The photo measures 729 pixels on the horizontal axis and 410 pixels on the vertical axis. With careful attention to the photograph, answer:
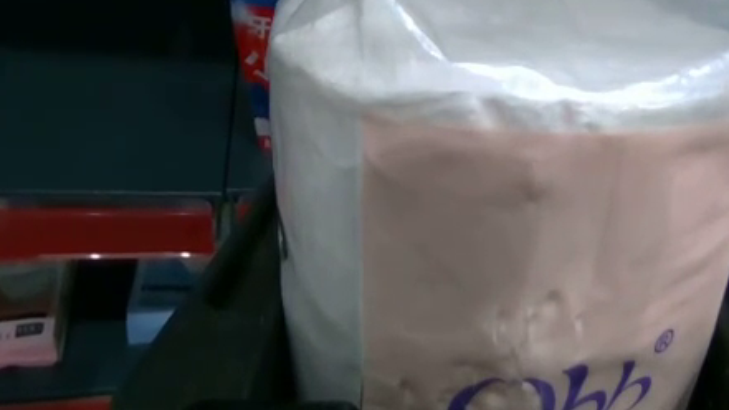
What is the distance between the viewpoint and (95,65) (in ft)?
1.502

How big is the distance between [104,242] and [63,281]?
42.5 cm

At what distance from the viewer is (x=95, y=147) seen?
0.408m

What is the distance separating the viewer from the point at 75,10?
489 millimetres

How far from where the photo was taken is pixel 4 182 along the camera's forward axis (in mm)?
382

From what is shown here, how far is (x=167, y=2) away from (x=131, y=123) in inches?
5.94

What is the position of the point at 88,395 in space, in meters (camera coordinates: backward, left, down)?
(-0.731, 0.337, 0.233)

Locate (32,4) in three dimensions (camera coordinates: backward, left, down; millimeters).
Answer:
(-487, 281, -172)

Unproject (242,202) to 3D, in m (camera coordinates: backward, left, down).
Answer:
(-0.394, 0.085, -0.002)

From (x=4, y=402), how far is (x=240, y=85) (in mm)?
526

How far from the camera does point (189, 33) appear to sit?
1.617 ft

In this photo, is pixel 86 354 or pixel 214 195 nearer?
pixel 214 195

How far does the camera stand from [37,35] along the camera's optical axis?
46.9cm

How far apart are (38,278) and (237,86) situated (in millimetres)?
458

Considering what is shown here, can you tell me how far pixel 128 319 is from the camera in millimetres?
739

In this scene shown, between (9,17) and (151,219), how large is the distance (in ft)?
0.780

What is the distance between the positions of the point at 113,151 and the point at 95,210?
5.0cm

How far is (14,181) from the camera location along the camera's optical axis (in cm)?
38.4

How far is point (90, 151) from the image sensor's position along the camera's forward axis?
0.407 meters
